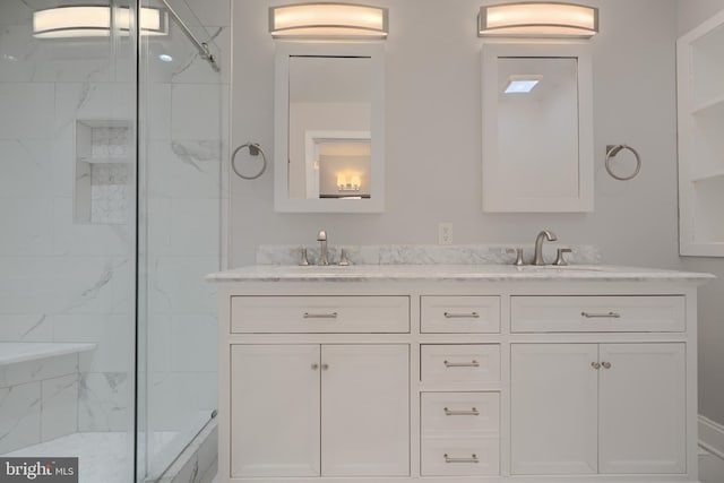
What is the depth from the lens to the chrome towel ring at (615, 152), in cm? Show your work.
Opposite edges: (604, 162), (641, 162)
Physical span across the view ≈ 18.5 cm
Span in the image = 641 - 604 = 37 px
Focal length ≈ 440 px
Depth = focal length · physical span / span in the image = 440 · 18.5 / 37 = 220.0 cm
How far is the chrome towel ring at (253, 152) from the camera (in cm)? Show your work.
Opposite edges: (248, 142), (248, 180)
Physical span across the view ≈ 18.6 cm
Span in the image = 180 - 142 = 38 px
Depth = focal length · physical span / span in the image = 440 · 18.6 / 38 = 215.4 cm
